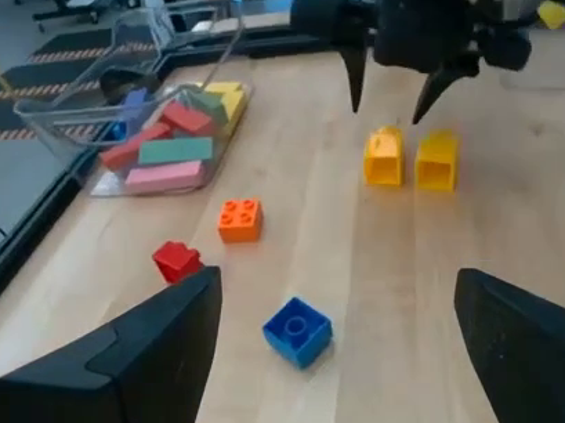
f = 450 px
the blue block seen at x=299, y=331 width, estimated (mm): 37
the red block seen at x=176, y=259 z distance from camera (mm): 332
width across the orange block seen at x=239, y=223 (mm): 35
